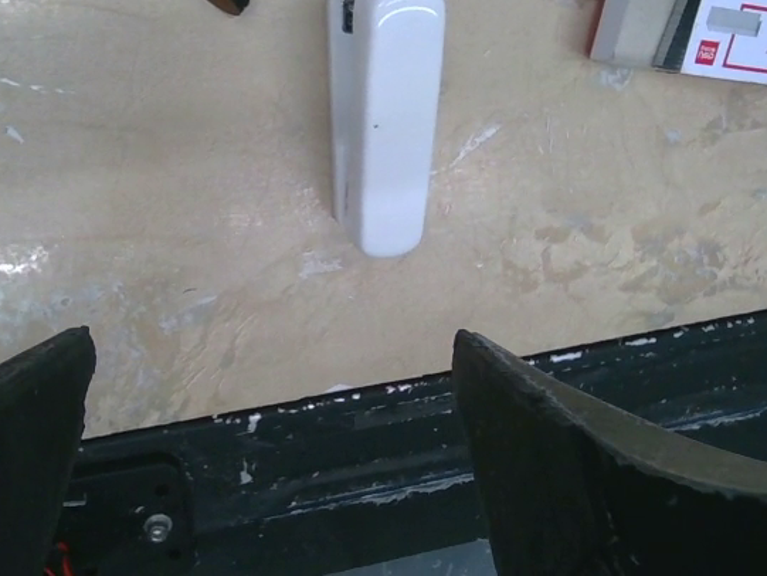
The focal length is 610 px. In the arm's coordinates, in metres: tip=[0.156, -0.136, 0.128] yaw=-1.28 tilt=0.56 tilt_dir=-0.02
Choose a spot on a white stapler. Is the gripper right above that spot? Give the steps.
White stapler: pixel (386, 107)
Going straight down, the gripper lands at: (229, 212)
Gap right in the image ≈ 0.050 m
Gap up in the image ≈ 0.049 m
Image right, in the arm's axes = (cos(yaw), sin(yaw)) = (cos(-1.28), sin(-1.28)) = (0.287, -0.958)
Image up, in the arm's axes = (-sin(yaw), cos(yaw)) = (0.958, 0.287)
Move = gap right × image right + gap up × image up = 0.050 × (0.287, -0.958) + 0.049 × (0.958, 0.287) = (0.061, -0.034) m
New position = tip + move = (0.156, -0.136) + (0.061, -0.034) = (0.217, -0.170) m
Distance to move = √(0.061² + (-0.034)²) = 0.070 m
Lined up (within 0.02 m)? 0.070 ≥ 0.02, so no
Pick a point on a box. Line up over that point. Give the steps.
Box: pixel (710, 30)
Going straight down, the gripper lands at: (229, 212)
Gap right in the image ≈ 0.208 m
Gap up in the image ≈ 0.078 m
Image right, in the arm's axes = (cos(yaw), sin(yaw)) = (cos(-1.28), sin(-1.28)) = (0.287, -0.958)
Image up, in the arm's axes = (-sin(yaw), cos(yaw)) = (0.958, 0.287)
Move = gap right × image right + gap up × image up = 0.208 × (0.287, -0.958) + 0.078 × (0.958, 0.287) = (0.134, -0.177) m
New position = tip + move = (0.156, -0.136) + (0.134, -0.177) = (0.290, -0.313) m
Distance to move = √(0.134² + (-0.177)²) = 0.222 m
Lined up to begin with (within 0.02 m)? 0.222 ≥ 0.02, so no
